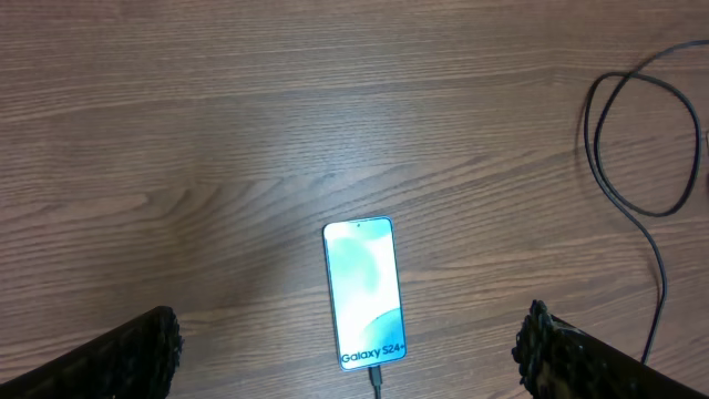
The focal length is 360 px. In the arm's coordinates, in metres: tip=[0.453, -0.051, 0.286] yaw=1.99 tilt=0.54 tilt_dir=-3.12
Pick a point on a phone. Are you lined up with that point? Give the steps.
Phone: pixel (368, 314)
Where the gripper would land: (290, 242)
Gap right in the image ≈ 0.084 m
Gap up in the image ≈ -0.077 m
Image right, in the arm's axes = (cos(yaw), sin(yaw)) = (cos(1.99), sin(1.99)) = (-0.407, 0.913)
Image up, in the arm's axes = (-sin(yaw), cos(yaw)) = (-0.913, -0.407)
Move = gap right * image right + gap up * image up = 0.084 * (-0.407, 0.913) + (-0.077) * (-0.913, -0.407) = (0.036, 0.108) m
Goal = tip + move = (0.453, -0.051) + (0.036, 0.108) = (0.489, 0.057) m
Distance to move = sqrt(0.036^2 + 0.108^2) = 0.114 m
Lined up (within 0.02 m)? 0.114 >= 0.02, so no
